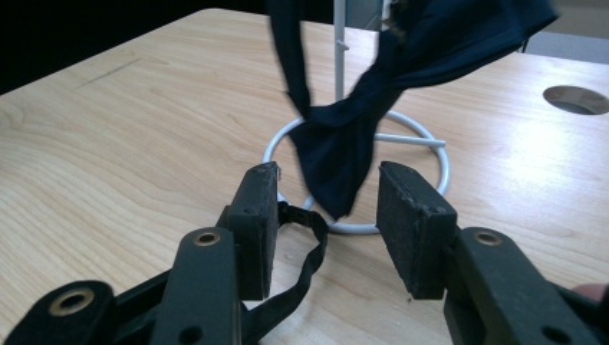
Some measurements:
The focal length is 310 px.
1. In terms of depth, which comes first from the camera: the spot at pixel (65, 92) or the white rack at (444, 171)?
the white rack at (444, 171)
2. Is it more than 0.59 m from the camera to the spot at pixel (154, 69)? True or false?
false
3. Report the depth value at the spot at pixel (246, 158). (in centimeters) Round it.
25 cm
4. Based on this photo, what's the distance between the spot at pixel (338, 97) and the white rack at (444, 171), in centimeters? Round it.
9 cm
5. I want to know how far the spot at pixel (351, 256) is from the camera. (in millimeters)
179 mm
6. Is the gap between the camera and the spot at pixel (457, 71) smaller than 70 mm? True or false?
false
